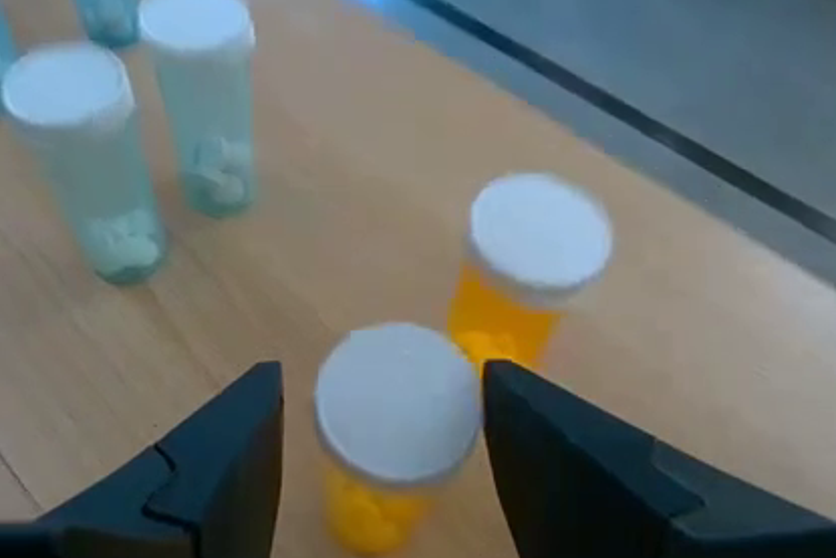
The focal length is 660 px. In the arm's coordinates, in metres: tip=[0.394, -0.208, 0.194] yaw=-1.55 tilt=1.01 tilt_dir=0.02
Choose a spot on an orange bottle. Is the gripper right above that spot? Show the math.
Orange bottle: pixel (393, 413)
Going straight down, the gripper lands at: (395, 386)
Gap right in the image ≈ -0.001 m
Gap up in the image ≈ -0.008 m
Image right, in the arm's axes = (cos(yaw), sin(yaw)) = (cos(-1.55), sin(-1.55)) = (0.021, -1.000)
Image up, in the arm's axes = (-sin(yaw), cos(yaw)) = (1.000, 0.021)
Move = gap right * image right + gap up * image up = -0.001 * (0.021, -1.000) + (-0.008) * (1.000, 0.021) = (-0.008, 0.001) m
New position = tip + move = (0.394, -0.208) + (-0.008, 0.001) = (0.386, -0.207) m
Length of the move = sqrt((-0.008)^2 + 0.001^2) = 0.008 m
Lined up (within 0.02 m)? 0.008 < 0.02, so yes
